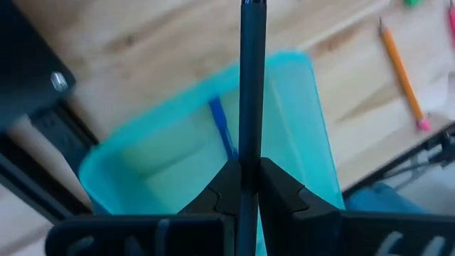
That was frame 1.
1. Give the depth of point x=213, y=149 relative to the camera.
0.255 m
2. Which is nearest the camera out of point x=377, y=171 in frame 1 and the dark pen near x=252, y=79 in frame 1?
The dark pen near x=252, y=79 in frame 1
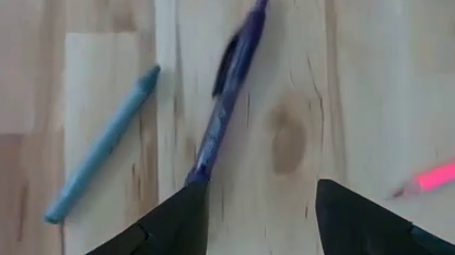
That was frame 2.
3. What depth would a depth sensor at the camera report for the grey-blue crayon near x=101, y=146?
0.172 m
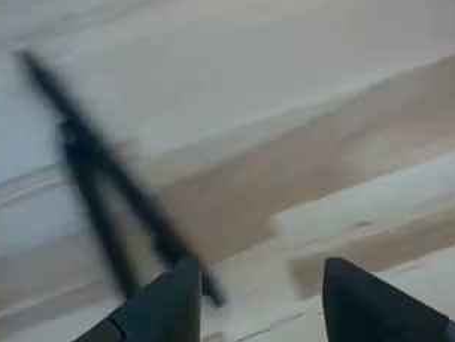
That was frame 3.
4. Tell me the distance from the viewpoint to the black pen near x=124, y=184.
0.221 m
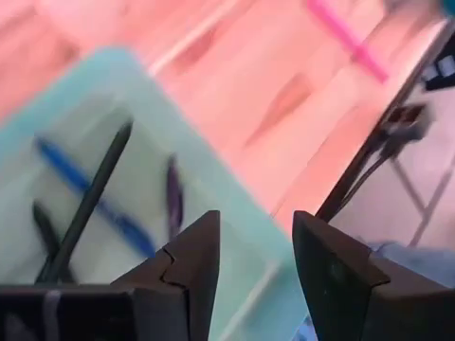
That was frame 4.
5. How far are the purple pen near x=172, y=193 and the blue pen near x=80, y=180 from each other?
0.075 m
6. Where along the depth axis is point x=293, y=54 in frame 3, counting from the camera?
0.231 m
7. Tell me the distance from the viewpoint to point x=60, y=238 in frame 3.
0.223 m
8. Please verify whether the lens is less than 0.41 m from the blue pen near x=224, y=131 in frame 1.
Yes
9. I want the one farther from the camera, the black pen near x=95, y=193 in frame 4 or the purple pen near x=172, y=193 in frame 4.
The purple pen
